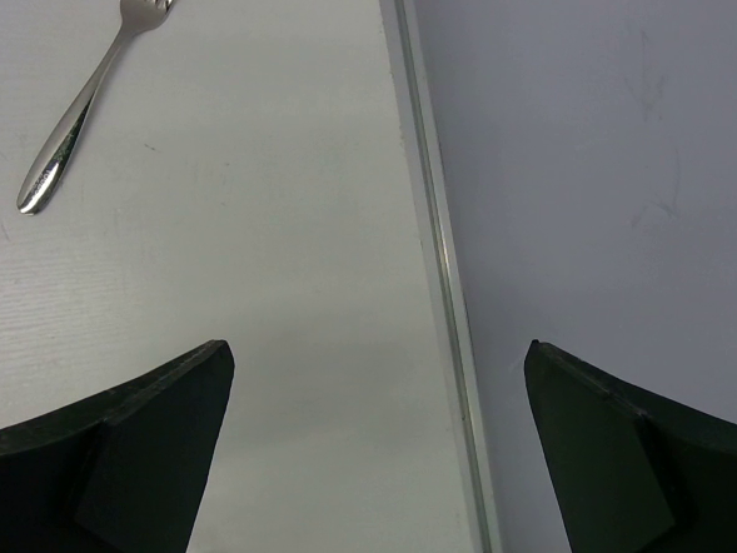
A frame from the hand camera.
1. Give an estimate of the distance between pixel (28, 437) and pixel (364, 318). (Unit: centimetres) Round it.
About 28 cm
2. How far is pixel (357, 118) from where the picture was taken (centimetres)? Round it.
About 36 cm
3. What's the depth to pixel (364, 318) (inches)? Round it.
About 14 in
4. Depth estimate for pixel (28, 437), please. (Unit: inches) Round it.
About 3 in
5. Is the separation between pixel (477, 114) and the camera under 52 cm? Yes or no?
Yes
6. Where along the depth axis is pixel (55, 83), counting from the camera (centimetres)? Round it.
About 29 cm
